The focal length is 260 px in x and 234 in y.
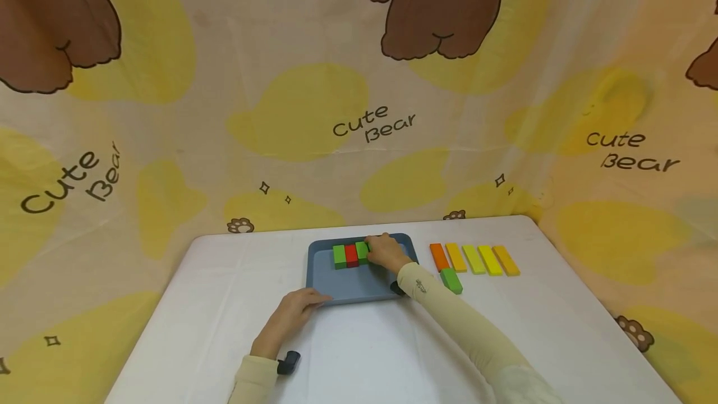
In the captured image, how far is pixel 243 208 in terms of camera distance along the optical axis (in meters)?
0.727

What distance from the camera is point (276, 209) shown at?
733mm

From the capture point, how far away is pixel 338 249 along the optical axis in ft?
2.282

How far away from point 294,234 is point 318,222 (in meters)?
0.080

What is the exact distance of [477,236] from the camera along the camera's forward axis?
754 mm

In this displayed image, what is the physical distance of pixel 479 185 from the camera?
2.433 feet

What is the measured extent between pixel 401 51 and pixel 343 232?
1.617 ft

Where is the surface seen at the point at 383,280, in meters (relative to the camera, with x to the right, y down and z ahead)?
(0.049, 0.212, 0.644)

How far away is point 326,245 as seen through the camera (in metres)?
0.718

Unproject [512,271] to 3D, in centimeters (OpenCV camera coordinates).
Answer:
(36.8, 19.2, 65.2)

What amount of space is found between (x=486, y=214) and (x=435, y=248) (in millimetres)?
229

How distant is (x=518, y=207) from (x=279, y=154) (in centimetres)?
71.3

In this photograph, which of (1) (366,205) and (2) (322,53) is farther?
(1) (366,205)

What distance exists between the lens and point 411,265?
51.2 cm

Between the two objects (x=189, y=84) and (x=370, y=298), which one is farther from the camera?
(x=370, y=298)

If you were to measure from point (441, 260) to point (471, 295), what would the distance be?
0.366 ft

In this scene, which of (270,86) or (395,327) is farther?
(395,327)

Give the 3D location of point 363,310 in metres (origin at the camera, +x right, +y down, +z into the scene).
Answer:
(0.001, 0.271, 0.593)

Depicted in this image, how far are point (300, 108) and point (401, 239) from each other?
41.3 cm

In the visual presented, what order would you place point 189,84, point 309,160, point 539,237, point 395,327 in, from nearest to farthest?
point 189,84
point 395,327
point 309,160
point 539,237

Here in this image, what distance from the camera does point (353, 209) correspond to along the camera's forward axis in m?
0.748

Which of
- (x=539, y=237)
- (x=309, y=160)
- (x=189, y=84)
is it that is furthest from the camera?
(x=539, y=237)

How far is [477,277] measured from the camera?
64.9 centimetres
